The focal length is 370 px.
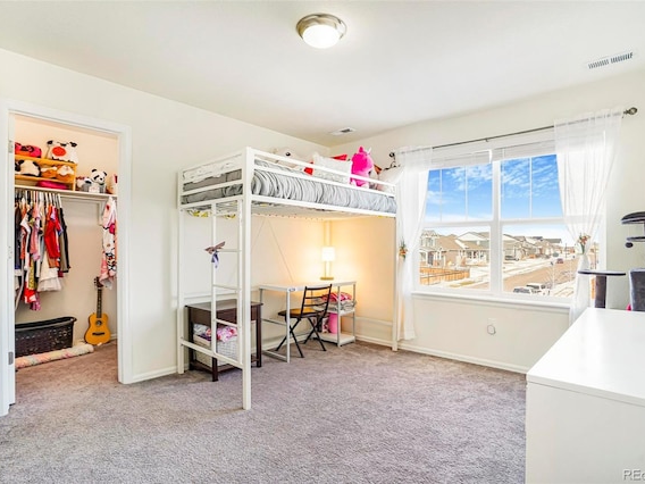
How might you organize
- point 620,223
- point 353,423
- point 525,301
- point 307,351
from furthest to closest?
point 307,351 → point 525,301 → point 620,223 → point 353,423

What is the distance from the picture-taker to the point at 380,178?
420 cm

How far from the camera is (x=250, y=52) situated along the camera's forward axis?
2.51 m

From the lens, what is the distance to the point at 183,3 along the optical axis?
2.02m

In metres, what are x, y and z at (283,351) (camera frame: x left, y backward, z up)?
(0.43, -4.03, -1.20)

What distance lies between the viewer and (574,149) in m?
2.99

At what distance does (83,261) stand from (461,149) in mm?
4530

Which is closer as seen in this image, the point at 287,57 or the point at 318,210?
the point at 287,57

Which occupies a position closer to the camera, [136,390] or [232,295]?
[136,390]

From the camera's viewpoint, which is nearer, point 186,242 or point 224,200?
point 224,200

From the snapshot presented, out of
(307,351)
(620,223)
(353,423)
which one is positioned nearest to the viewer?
(353,423)

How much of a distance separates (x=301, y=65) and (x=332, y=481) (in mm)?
2613

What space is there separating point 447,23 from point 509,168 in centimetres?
185

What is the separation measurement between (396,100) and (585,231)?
1.94 metres

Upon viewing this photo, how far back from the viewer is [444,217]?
3.96 metres

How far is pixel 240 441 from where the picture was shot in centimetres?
217

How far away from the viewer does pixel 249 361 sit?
2619 mm

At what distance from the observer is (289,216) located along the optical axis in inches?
172

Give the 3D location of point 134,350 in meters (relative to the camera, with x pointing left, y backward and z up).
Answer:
(1.58, -3.13, -0.91)

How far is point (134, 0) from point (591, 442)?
2686mm

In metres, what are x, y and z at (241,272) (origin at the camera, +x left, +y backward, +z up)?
(0.59, -2.71, -0.22)

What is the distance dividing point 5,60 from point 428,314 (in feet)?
13.5

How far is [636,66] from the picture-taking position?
8.69ft
